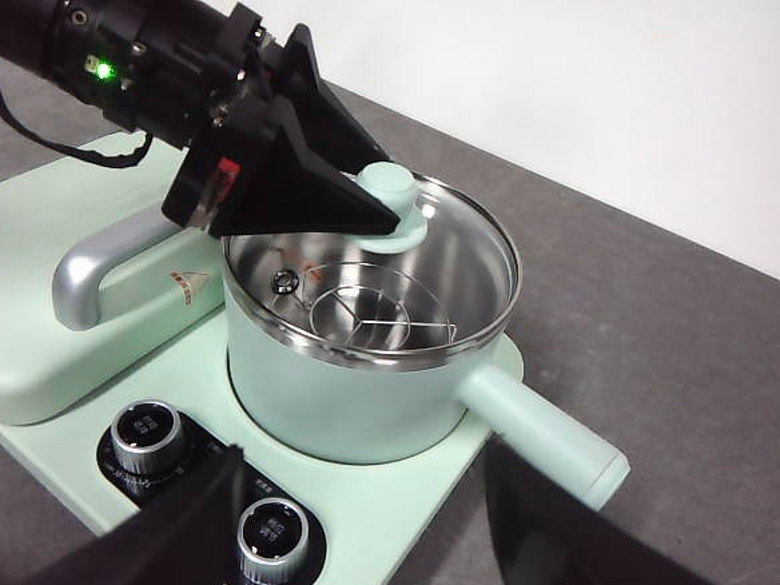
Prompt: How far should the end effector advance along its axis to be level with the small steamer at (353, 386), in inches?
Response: 5.6

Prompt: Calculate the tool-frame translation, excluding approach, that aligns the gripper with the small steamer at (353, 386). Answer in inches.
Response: 0.2 to the left; 2.3 down

